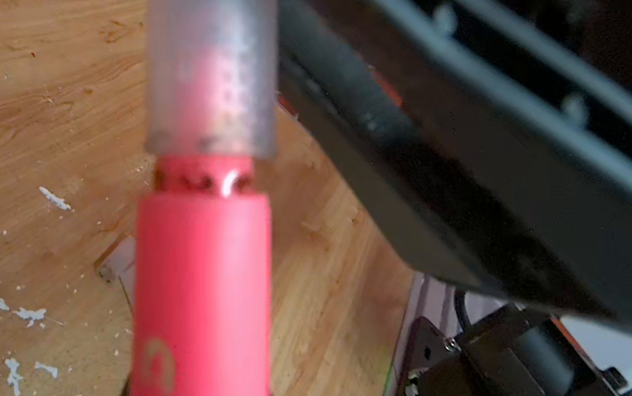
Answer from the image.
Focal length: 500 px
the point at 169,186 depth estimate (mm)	52
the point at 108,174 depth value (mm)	406
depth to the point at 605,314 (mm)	76
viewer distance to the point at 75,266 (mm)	339
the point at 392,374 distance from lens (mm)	510
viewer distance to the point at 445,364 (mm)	481
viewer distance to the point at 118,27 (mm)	542
